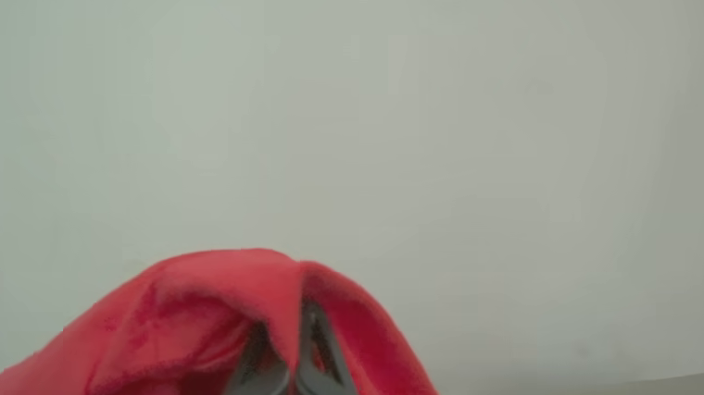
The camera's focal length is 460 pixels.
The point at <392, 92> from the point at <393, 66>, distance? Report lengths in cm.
Estimated: 3.3cm.

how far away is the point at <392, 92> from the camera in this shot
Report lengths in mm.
About 666mm from the camera.

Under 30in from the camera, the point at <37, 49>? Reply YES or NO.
YES

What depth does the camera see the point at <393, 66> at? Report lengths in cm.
The point at <393, 66> sits about 66.2cm away.

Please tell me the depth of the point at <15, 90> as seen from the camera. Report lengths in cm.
50.3cm from the camera.

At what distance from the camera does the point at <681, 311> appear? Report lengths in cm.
That's 96.8cm.

